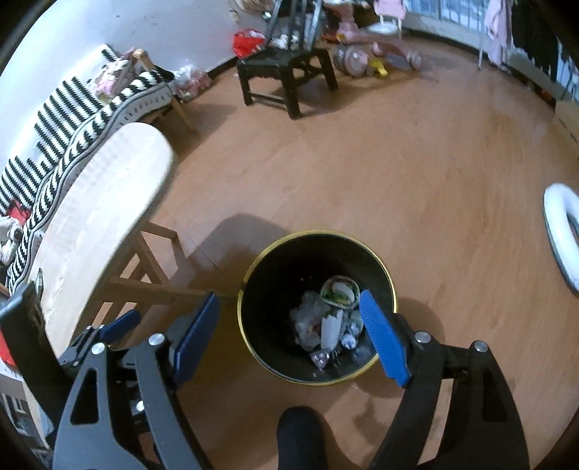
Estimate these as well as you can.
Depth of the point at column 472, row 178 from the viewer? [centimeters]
60.0 cm
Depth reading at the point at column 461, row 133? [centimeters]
69.8 cm
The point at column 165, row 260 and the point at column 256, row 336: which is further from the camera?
The point at column 165, row 260
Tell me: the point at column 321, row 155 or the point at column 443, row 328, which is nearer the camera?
The point at column 443, row 328
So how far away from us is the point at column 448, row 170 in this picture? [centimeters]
63.9 cm
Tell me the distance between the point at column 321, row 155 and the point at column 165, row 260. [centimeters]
71.1 cm
